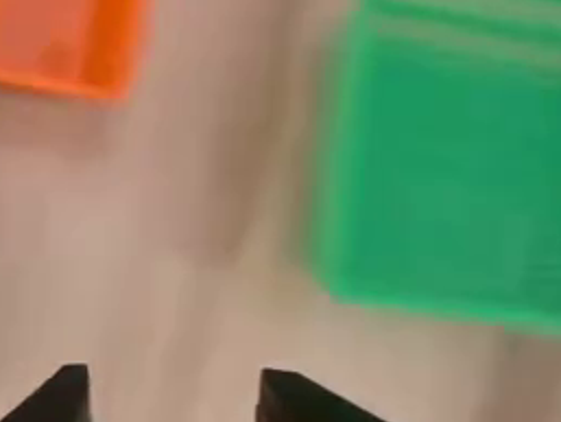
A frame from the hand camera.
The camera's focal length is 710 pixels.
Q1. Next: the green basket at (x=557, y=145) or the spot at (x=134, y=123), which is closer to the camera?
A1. spot at (x=134, y=123)

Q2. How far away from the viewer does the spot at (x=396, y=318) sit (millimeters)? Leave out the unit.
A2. 289

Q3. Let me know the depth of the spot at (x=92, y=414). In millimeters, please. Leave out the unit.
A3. 247

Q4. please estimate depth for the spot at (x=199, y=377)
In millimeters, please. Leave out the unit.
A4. 261

